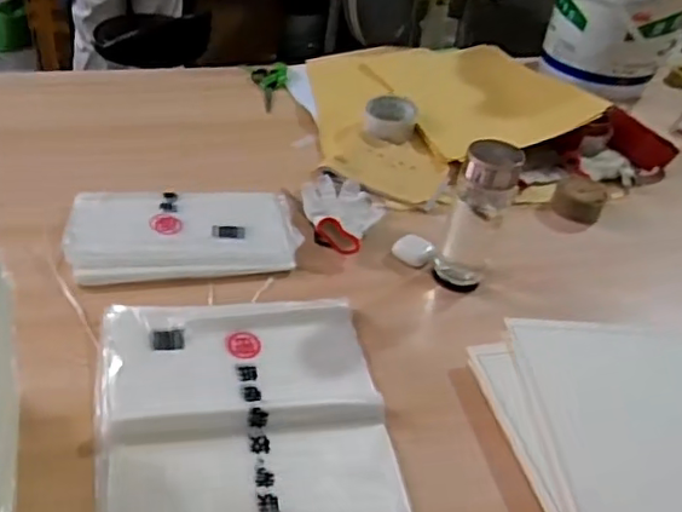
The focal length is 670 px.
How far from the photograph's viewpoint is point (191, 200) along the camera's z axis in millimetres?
964

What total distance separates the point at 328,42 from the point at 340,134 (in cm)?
182.4

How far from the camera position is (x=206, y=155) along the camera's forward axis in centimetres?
121.9

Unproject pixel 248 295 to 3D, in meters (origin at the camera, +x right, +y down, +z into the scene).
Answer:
(-0.119, 0.051, 0.847)

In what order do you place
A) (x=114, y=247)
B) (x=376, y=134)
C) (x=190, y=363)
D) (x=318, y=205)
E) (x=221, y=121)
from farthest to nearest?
(x=221, y=121)
(x=376, y=134)
(x=318, y=205)
(x=114, y=247)
(x=190, y=363)

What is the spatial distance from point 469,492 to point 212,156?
77.8cm

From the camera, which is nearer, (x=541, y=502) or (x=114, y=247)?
(x=541, y=502)

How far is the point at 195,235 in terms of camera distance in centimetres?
90.1

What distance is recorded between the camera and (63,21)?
2415 millimetres

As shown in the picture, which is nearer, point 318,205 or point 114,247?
point 114,247

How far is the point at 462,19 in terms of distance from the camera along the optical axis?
2.71m

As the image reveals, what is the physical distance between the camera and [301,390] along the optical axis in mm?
737

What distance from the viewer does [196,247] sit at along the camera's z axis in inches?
34.92

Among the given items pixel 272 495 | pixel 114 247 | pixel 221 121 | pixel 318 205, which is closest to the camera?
pixel 272 495

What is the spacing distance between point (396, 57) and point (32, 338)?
0.92m

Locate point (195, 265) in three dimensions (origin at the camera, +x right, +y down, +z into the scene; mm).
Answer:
(-192, 12, 865)

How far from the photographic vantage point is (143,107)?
1246 mm

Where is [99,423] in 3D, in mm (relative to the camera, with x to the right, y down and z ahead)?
(-247, 171, 653)

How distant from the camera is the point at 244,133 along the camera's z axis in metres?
1.24

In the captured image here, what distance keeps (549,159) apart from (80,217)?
2.511 feet

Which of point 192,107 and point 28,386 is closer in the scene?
point 28,386

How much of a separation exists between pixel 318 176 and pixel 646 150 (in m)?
0.54
